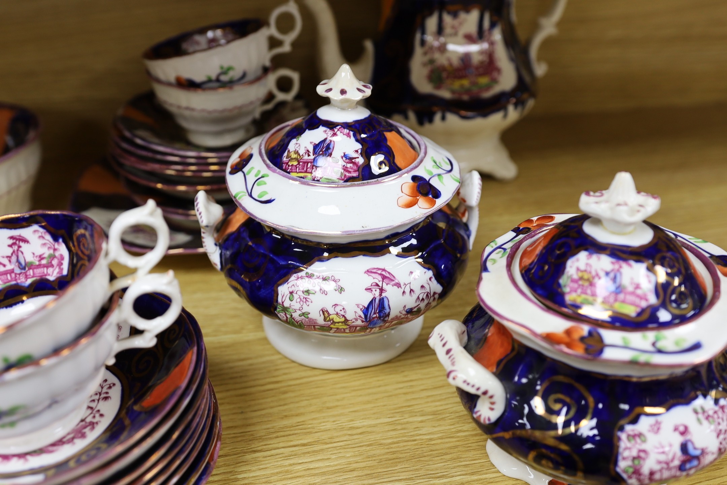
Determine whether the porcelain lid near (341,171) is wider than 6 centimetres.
Yes

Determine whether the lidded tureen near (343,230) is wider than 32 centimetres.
No

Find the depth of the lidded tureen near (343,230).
52.2 centimetres

